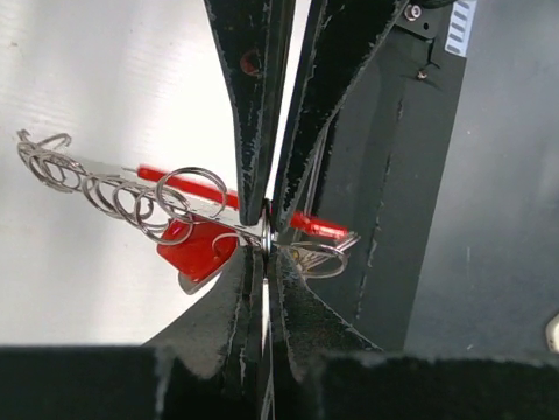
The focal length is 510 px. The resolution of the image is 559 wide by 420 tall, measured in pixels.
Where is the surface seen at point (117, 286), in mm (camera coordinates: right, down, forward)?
(-115, 54, 356)

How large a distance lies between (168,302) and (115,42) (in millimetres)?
187

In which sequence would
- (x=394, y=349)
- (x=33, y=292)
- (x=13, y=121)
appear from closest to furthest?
(x=13, y=121) < (x=33, y=292) < (x=394, y=349)

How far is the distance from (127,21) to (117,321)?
20.7 cm

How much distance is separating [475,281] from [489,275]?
0.021m

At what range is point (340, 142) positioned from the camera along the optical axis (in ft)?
1.397

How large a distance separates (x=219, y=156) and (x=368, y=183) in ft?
0.464

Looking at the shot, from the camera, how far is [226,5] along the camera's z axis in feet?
0.321

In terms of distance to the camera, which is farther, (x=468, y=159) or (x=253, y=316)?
(x=468, y=159)

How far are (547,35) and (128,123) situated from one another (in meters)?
0.446

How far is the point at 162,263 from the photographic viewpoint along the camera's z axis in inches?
14.51

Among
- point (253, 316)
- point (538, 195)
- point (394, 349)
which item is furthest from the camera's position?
point (538, 195)

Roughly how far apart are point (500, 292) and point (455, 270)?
0.253ft

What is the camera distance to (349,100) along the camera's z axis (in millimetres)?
425

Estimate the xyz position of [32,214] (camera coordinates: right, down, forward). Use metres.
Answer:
(-0.160, 0.003, 0.323)

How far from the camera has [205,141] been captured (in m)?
0.369

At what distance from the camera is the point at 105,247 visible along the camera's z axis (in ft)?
1.140

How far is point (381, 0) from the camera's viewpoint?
0.304ft

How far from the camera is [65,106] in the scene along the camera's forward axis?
0.322m

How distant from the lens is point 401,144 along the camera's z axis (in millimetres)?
455

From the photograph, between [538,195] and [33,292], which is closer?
[33,292]

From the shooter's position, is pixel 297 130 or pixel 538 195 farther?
pixel 538 195

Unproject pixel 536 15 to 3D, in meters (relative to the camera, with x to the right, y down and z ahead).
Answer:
(0.265, -0.200, 0.516)
